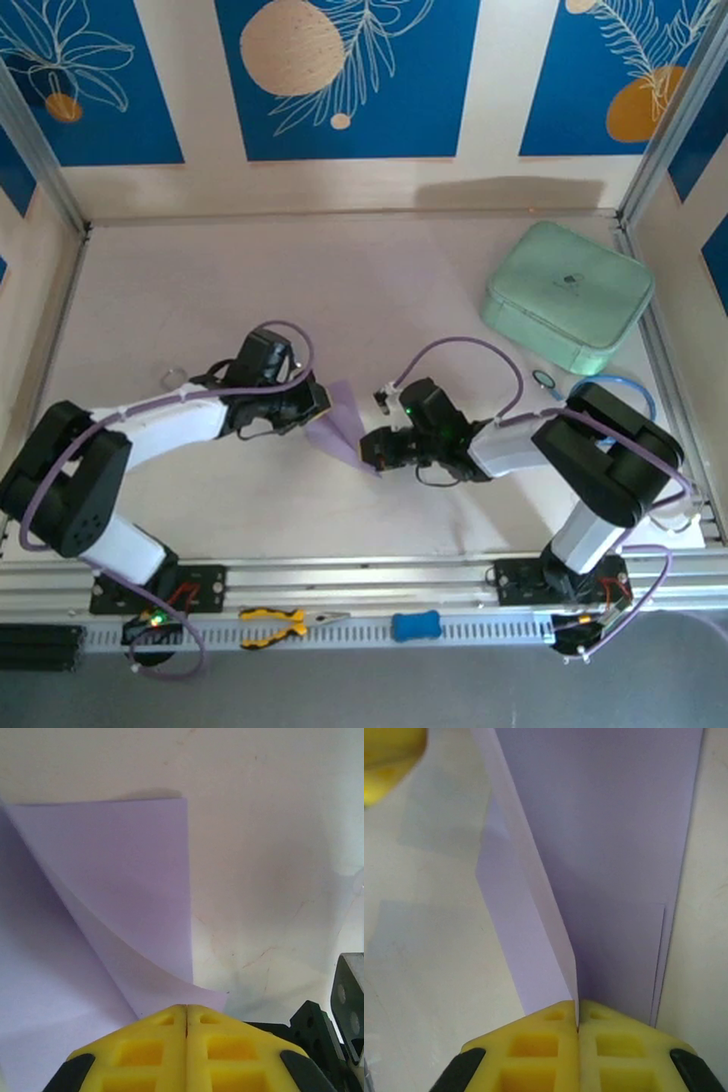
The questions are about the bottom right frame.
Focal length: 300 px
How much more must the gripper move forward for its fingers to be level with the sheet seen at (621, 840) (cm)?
Approx. 2.6 cm
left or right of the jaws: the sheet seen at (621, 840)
Right
